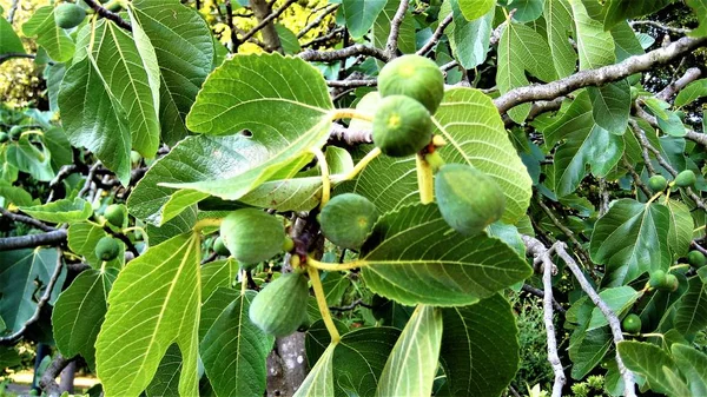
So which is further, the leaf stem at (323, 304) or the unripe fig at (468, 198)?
leaf stem
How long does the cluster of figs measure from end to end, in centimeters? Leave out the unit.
16.9
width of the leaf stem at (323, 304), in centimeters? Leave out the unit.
0.5
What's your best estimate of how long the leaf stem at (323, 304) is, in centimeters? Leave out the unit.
5.5
